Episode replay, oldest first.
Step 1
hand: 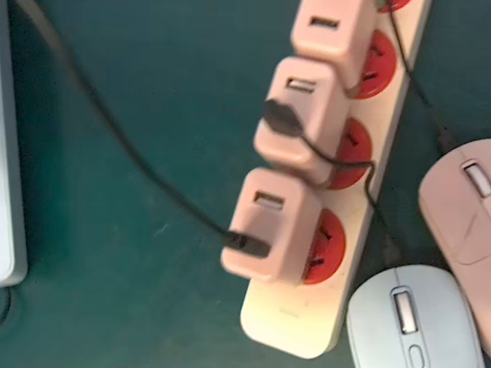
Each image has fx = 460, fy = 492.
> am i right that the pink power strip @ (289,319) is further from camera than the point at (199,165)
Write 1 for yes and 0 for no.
0
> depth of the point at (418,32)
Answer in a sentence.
The camera is 9.6 in from the point at (418,32).
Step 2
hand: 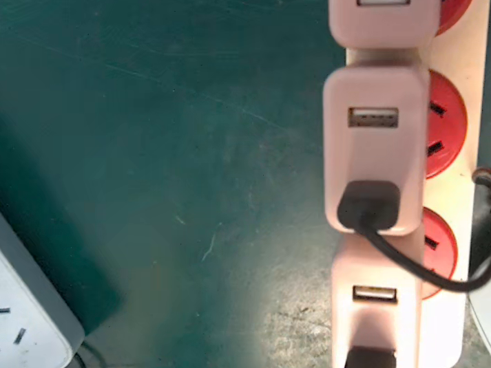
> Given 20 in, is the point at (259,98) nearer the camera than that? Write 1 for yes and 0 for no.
1
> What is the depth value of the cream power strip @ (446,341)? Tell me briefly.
Maybe 6.8 in.
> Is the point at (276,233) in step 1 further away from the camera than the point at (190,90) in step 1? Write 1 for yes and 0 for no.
0
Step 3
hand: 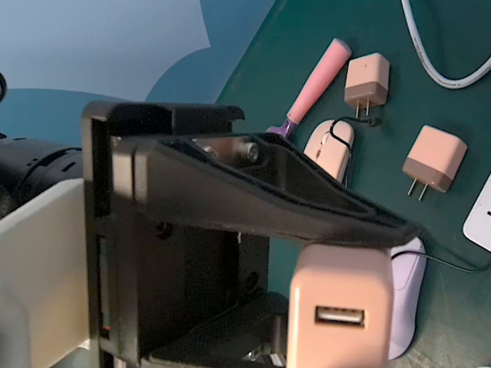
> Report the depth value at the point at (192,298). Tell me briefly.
Roughly 6.3 in.
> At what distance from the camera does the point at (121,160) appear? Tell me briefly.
5.9 in from the camera.
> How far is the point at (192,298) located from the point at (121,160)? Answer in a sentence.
I'd say 1.9 in.
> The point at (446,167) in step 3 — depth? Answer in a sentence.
The depth is 14.9 in.
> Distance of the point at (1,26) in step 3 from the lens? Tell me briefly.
25.5 in, roughly.
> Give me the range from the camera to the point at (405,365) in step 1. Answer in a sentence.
That's 7.7 in.
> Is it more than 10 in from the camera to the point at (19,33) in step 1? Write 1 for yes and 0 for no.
1
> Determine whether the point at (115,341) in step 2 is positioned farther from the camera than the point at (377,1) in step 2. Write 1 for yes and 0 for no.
1
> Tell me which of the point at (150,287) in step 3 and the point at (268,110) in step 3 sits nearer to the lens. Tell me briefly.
Looks like the point at (150,287) in step 3.
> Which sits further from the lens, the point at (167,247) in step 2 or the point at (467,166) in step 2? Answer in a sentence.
The farther one is the point at (167,247) in step 2.
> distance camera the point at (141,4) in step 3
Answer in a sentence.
I'd estimate 26.3 in.
